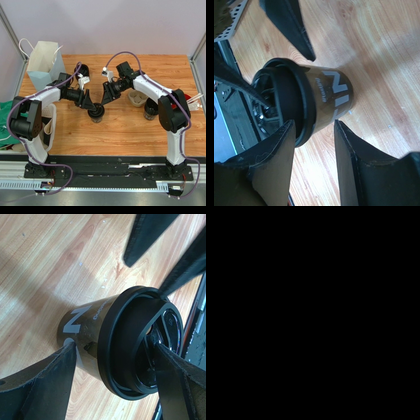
In the left-right direction, the takeout coffee located at column 85, row 320 is displaced from the claw by 24 mm to the left.
In this image, the depth of the takeout coffee located at column 85, row 320 is roughly 159 mm.
